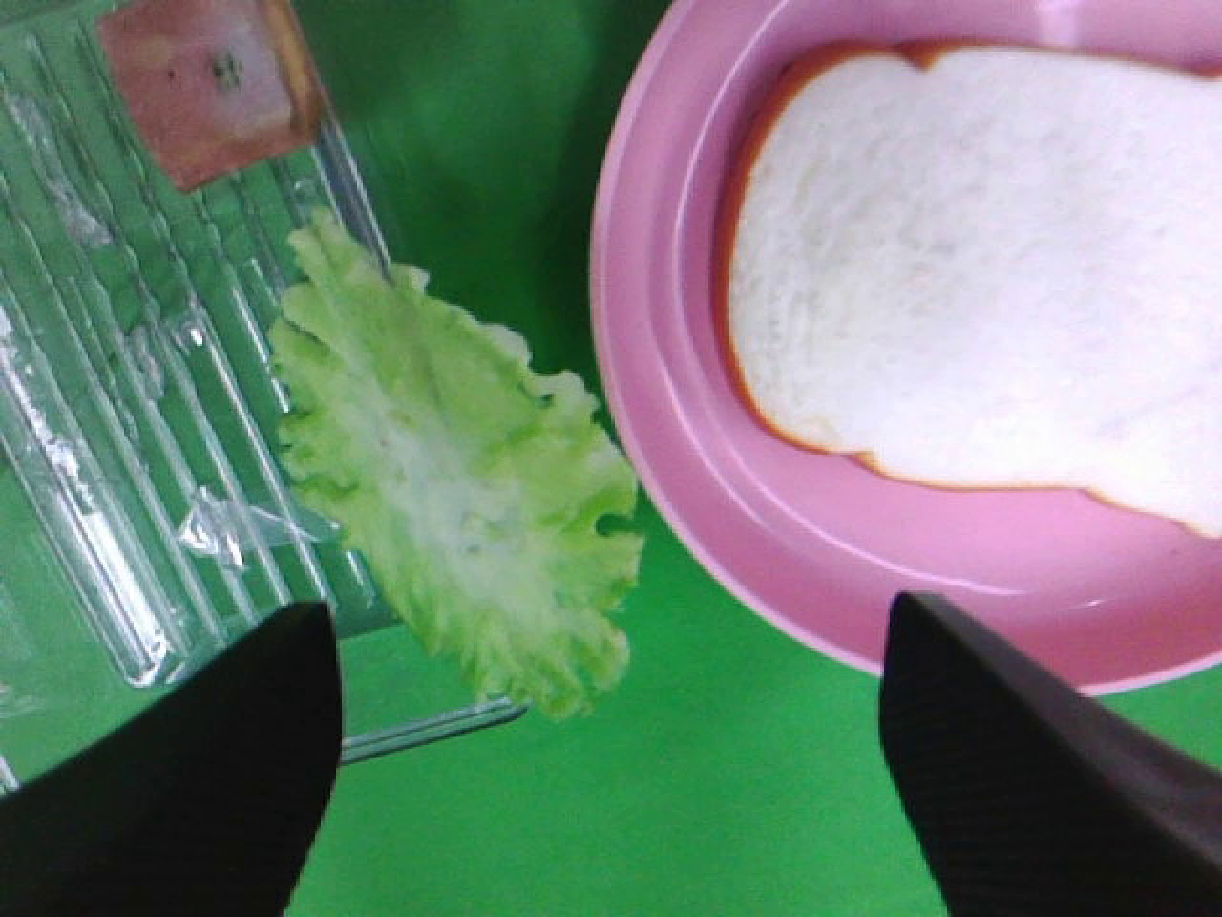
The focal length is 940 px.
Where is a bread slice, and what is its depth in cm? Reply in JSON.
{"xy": [969, 291], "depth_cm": 21.1}
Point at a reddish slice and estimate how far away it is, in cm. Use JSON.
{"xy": [214, 75], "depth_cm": 21.8}
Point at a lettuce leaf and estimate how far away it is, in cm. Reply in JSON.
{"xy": [468, 472], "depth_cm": 18.4}
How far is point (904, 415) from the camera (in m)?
0.221
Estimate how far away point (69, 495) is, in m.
0.252
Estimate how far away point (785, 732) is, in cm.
27.4
